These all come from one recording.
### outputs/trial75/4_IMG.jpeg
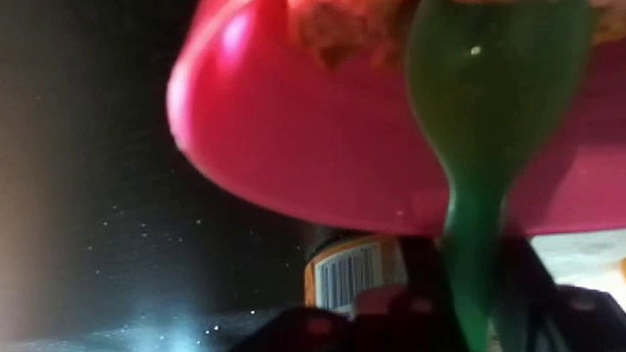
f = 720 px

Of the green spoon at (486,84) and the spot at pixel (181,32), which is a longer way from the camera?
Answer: the spot at pixel (181,32)
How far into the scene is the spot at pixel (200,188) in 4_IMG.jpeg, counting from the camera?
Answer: 23 cm
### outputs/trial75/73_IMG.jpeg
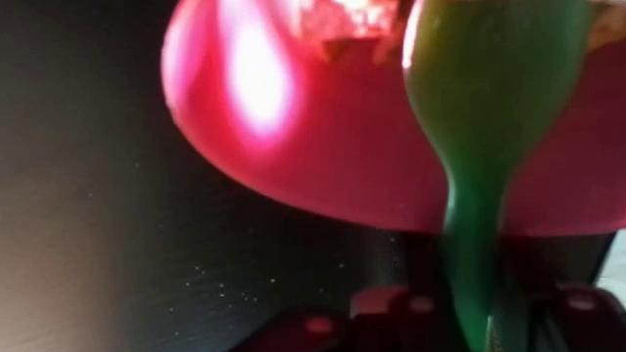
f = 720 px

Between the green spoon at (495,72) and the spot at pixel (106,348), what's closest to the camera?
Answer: the green spoon at (495,72)
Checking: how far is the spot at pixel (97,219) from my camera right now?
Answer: 23 cm
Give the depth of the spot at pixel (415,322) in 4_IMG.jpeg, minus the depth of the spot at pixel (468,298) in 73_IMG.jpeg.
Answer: -3 cm
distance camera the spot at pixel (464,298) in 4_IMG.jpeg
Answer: 15 cm
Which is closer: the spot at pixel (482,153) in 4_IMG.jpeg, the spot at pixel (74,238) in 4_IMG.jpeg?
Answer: the spot at pixel (482,153) in 4_IMG.jpeg
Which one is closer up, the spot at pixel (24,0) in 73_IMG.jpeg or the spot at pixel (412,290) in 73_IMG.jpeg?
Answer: the spot at pixel (412,290) in 73_IMG.jpeg
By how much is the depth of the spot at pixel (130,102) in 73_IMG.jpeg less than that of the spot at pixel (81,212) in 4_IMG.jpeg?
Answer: 5 cm
